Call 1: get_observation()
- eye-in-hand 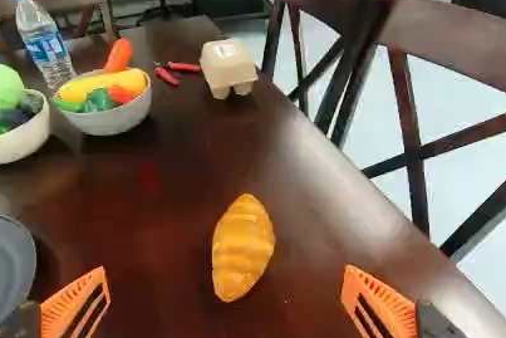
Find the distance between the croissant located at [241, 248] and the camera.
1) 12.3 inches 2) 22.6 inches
1
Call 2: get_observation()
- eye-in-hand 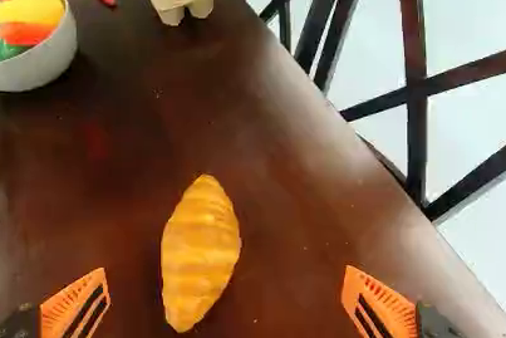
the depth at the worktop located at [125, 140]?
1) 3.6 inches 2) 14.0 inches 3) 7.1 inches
2
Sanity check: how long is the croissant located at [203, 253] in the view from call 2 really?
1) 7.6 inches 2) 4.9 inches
2
